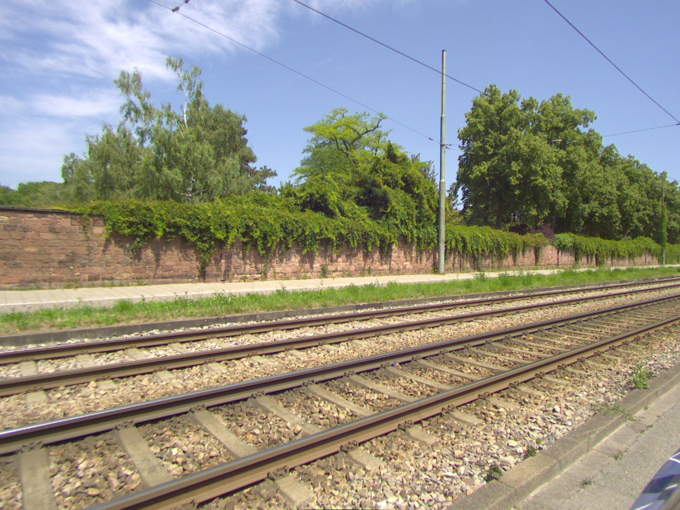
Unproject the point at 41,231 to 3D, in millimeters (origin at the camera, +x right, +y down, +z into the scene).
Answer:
(-7993, -592, 11351)

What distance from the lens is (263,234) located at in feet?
50.4

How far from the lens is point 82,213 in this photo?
11941 millimetres

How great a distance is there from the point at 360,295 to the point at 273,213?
5.95 m

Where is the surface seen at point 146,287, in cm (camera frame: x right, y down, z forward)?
(-569, 93, 1247)

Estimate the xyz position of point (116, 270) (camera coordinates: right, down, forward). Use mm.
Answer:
(-6594, 447, 12510)

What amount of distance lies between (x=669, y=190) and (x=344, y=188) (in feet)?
234

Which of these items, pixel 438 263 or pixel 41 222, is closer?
pixel 41 222

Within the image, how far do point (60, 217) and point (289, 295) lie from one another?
22.2ft

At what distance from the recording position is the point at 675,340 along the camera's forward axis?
7512 millimetres

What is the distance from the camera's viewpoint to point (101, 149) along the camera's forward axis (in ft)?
122

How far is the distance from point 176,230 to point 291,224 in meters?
4.30

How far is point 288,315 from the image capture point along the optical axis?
930 centimetres

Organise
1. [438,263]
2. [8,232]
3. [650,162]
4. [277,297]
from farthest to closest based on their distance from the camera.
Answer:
[650,162] > [438,263] > [8,232] > [277,297]

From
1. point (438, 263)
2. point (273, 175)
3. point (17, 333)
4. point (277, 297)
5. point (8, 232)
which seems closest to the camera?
point (17, 333)

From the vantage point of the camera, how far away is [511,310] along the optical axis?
35.5 feet

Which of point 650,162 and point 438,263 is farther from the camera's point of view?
point 650,162

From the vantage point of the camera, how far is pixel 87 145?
1452 inches

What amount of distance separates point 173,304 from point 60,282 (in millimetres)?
5099

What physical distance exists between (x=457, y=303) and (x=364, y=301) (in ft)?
9.44

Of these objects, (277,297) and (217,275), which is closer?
(277,297)

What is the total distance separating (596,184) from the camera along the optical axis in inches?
1702

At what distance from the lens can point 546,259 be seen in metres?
32.8
